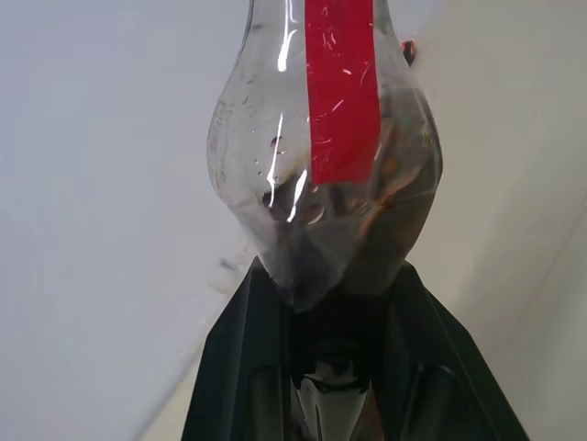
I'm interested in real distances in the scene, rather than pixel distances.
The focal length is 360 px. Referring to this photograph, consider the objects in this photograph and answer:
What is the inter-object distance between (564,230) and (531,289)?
0.05 m

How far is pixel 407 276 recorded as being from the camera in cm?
7.4

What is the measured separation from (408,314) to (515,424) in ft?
0.08

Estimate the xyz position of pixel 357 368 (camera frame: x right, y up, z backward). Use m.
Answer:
(0.013, -0.030, -0.073)

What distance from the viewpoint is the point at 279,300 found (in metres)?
0.07

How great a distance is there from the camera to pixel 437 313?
0.217 feet

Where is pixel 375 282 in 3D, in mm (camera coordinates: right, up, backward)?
(15, -11, -66)

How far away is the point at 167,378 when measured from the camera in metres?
0.56

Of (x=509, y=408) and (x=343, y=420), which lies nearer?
(x=509, y=408)

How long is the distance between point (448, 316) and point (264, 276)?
0.04 meters

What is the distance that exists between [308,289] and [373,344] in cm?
1.9

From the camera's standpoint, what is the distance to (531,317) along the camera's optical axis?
219 millimetres

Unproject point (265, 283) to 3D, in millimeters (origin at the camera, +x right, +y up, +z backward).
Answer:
(-5, -12, -70)

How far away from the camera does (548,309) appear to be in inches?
8.44

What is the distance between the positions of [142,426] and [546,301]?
1.868 ft

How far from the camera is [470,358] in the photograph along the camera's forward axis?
0.207 feet

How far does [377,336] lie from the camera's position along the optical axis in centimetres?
7.1

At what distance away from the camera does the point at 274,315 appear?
0.06 meters
